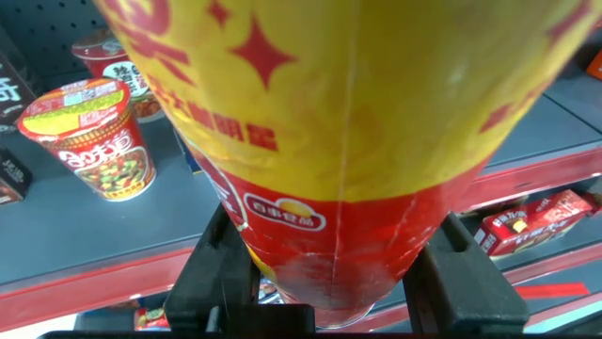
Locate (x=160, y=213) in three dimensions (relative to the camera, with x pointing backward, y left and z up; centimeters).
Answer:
(-32.2, 14.6, -4.1)

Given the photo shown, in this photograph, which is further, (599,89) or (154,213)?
(599,89)

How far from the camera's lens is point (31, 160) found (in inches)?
15.16

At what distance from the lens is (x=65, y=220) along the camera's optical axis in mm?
320

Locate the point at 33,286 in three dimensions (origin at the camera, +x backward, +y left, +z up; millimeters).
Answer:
(-282, 245, -104)

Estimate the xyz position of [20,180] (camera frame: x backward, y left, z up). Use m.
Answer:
(-0.344, 0.314, -0.007)

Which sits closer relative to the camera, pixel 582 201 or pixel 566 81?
pixel 566 81

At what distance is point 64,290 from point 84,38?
29.2 cm

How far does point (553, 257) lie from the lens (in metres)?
0.720

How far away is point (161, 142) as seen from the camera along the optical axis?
397mm

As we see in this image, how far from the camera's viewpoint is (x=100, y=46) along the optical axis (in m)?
0.359

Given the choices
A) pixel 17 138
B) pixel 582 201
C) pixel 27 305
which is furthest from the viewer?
pixel 582 201

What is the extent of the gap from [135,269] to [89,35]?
0.969 ft

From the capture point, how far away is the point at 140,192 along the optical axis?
0.340 meters

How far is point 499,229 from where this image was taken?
0.640m

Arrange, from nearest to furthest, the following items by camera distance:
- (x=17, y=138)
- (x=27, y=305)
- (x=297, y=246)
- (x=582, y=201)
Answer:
(x=297, y=246)
(x=27, y=305)
(x=17, y=138)
(x=582, y=201)

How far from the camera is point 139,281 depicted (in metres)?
0.303

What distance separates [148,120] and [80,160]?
0.158 m

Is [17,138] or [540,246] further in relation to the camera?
[540,246]

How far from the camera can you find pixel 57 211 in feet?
1.082

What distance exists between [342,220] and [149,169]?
33.7cm

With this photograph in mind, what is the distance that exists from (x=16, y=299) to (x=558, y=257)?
3.242 feet

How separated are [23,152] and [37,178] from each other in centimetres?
6.3
